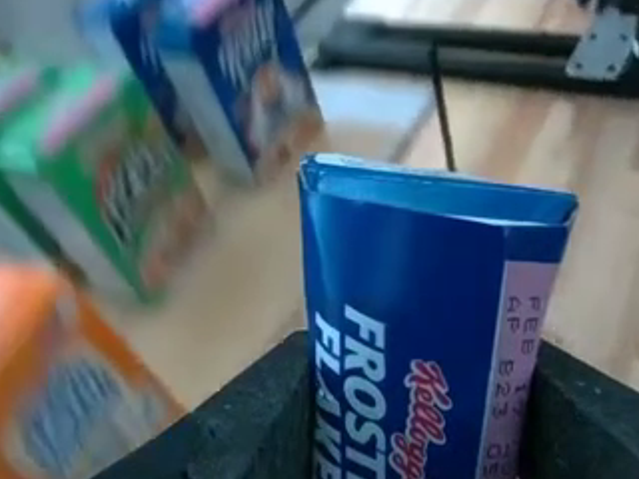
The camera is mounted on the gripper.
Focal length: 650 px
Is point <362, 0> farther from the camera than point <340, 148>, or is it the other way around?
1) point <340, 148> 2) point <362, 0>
2) point <362, 0>
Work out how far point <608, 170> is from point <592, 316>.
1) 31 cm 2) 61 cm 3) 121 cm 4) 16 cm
4) 16 cm
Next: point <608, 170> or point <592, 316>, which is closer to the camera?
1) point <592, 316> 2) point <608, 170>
1) point <592, 316>
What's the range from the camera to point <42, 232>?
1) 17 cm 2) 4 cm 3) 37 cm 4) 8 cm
3) 37 cm
